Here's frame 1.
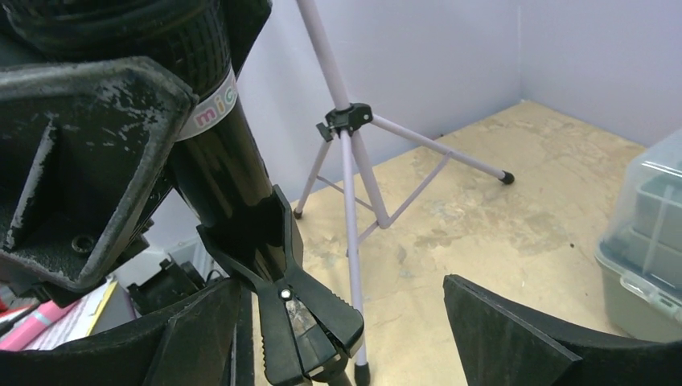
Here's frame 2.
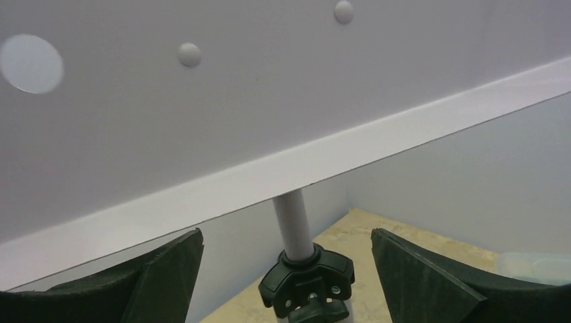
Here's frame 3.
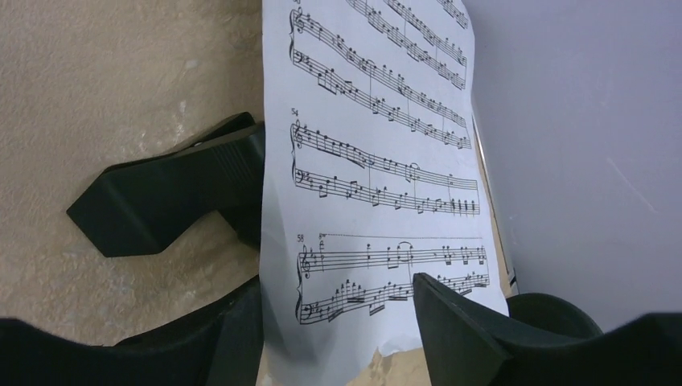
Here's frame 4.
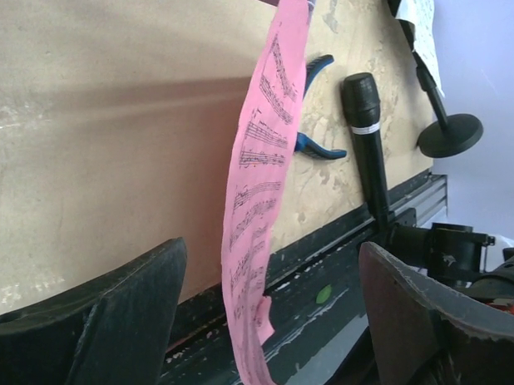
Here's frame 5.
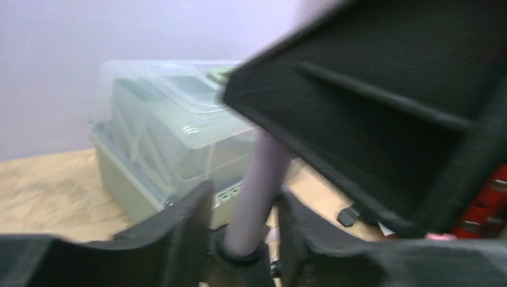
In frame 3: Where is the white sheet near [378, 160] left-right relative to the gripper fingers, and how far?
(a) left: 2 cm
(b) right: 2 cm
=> b
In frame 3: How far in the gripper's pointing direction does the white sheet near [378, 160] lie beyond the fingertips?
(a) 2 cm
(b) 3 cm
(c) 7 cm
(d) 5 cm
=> c
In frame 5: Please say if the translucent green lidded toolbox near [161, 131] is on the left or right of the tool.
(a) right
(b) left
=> b
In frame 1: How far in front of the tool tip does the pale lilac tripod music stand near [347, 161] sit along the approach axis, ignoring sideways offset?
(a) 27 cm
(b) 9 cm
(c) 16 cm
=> a
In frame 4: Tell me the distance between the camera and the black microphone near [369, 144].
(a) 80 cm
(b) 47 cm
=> b
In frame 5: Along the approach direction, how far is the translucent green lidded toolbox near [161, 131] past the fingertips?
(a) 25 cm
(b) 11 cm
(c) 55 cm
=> b
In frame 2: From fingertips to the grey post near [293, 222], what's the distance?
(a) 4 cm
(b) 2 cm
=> b
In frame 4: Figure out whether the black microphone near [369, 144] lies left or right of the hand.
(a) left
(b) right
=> b
